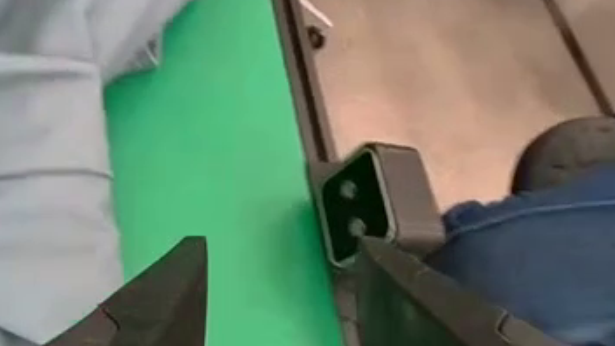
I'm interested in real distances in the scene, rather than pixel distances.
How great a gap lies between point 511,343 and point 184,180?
204 mm

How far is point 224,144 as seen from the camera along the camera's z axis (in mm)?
276

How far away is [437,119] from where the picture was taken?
1.643 metres

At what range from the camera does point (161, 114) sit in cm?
26.7

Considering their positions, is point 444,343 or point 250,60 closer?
point 444,343

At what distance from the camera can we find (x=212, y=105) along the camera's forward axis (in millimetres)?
284

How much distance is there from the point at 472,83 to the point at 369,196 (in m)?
1.637

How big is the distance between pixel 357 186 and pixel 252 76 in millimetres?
94

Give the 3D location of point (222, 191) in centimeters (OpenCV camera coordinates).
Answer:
(-4.0, 0.9, 26.3)

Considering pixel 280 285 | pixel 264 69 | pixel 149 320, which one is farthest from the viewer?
pixel 264 69

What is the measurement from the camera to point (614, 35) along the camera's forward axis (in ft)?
7.338

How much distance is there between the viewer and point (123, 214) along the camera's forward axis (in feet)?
0.770

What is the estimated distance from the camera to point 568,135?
2.494 ft

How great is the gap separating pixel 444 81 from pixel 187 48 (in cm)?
152.7

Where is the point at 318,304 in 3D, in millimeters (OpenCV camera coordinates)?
(4, 59, 259)

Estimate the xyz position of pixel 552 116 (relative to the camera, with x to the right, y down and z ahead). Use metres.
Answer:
(0.740, -0.176, 1.877)

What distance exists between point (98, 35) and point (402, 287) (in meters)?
0.188

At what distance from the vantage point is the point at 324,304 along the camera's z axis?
260 millimetres

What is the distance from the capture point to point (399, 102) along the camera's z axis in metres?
1.605

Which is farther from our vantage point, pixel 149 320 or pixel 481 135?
pixel 481 135

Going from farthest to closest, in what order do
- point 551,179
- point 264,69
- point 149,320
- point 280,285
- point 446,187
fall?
point 446,187
point 551,179
point 264,69
point 280,285
point 149,320

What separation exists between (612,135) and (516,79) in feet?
3.852
